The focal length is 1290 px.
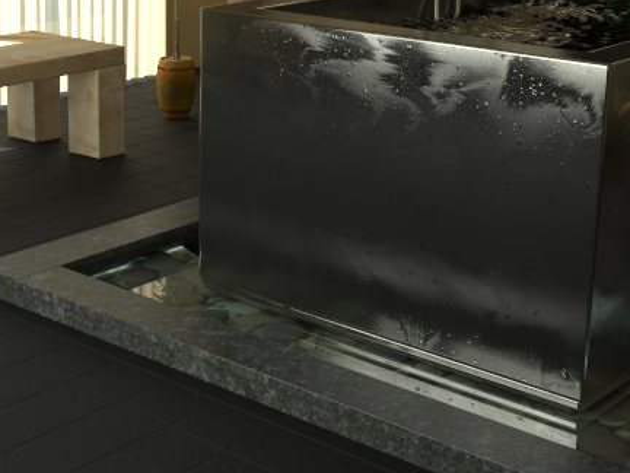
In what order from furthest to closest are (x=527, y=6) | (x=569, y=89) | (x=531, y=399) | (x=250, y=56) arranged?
(x=527, y=6)
(x=250, y=56)
(x=531, y=399)
(x=569, y=89)

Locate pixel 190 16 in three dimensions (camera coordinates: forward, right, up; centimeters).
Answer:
(620, -60, 106)

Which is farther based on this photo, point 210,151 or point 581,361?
point 210,151

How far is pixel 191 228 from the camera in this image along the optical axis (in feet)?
12.1

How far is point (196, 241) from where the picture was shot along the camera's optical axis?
12.3 feet

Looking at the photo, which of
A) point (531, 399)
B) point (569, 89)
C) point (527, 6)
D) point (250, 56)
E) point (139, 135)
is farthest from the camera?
point (139, 135)

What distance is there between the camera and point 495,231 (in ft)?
9.11

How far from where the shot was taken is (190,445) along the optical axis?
2588 millimetres

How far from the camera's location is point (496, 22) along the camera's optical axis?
375 centimetres

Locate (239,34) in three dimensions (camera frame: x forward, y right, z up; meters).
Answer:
(3.08, -0.18, 0.48)

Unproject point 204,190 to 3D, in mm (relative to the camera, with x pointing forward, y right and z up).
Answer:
(3275, -279, 116)

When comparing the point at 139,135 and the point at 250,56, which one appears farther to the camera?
the point at 139,135

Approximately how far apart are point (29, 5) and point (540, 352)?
327 centimetres

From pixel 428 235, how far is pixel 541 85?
44 cm

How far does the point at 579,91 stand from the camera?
102 inches

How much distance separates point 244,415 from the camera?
273cm

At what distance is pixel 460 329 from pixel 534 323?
185 millimetres

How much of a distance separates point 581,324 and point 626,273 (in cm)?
17

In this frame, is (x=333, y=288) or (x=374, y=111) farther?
(x=333, y=288)

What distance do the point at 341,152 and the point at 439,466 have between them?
787 mm

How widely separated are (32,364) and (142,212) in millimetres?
1176

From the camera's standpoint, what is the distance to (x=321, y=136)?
3.00 m

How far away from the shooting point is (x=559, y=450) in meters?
2.47
